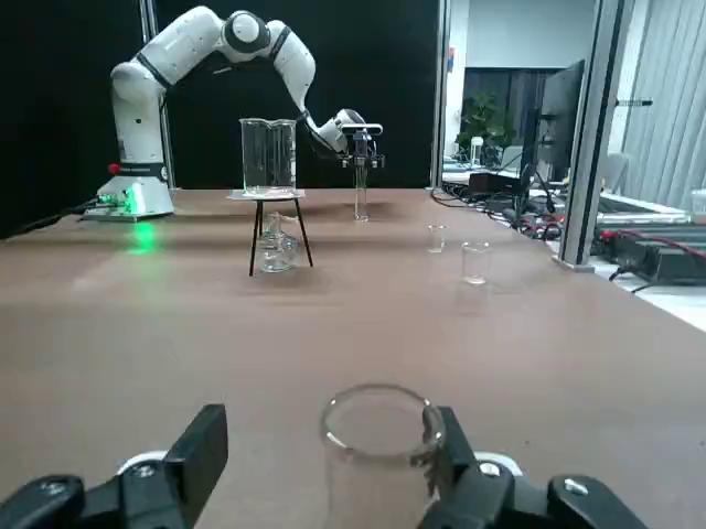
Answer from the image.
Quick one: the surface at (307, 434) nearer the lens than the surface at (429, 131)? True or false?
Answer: true
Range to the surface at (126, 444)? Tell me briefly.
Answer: The depth of the surface at (126, 444) is 31.8cm.
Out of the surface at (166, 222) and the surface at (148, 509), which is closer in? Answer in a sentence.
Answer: In the depth comparison of the surface at (166, 222) and the surface at (148, 509), the closer one is the surface at (148, 509).
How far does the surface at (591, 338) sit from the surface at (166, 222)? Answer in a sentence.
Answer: From the surface at (166, 222) to the surface at (591, 338) it is 104.0cm.
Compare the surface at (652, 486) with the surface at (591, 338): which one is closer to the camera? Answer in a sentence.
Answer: Looking at the surface at (652, 486) and the surface at (591, 338), the camera sits closer to the surface at (652, 486).
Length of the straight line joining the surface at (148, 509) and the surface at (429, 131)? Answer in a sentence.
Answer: Measured point to point, the surface at (148, 509) and the surface at (429, 131) are 188.5cm apart.
